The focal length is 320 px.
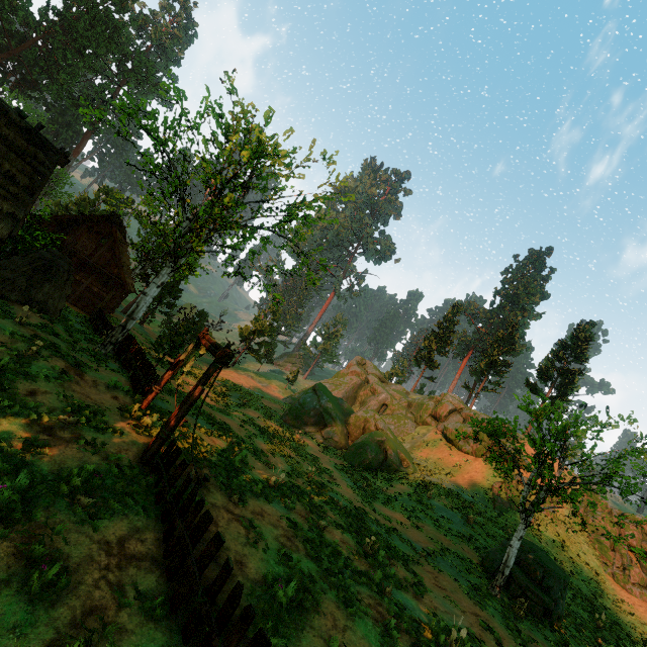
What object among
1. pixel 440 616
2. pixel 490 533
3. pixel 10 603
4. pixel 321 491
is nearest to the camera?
pixel 10 603

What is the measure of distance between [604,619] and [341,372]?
118 feet

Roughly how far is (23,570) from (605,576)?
110 feet

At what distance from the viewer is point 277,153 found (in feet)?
51.3

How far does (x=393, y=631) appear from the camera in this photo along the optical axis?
27.1 feet

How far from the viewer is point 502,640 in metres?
12.0

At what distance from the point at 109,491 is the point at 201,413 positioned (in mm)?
9648

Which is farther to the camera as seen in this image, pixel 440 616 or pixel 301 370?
pixel 301 370

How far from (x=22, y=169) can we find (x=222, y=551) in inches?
727

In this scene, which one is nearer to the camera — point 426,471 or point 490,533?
point 490,533

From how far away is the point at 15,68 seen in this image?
57094mm

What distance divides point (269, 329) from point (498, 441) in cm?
3674

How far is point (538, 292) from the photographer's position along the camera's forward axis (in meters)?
63.8

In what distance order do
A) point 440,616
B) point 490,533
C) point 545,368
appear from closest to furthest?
point 440,616 < point 490,533 < point 545,368

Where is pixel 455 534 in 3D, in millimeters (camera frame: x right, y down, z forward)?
(8016, 12807, 19656)

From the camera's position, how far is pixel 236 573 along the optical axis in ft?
23.9

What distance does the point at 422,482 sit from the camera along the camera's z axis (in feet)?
86.6

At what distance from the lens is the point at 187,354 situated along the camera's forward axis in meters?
12.4

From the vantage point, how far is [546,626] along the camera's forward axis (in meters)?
14.9

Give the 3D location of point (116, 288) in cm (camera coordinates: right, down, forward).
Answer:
(-1754, -296, 2745)

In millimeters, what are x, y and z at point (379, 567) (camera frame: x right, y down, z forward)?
(2051, 8927, 11828)

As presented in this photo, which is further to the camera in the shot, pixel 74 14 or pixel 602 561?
pixel 74 14

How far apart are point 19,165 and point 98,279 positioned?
1366 centimetres
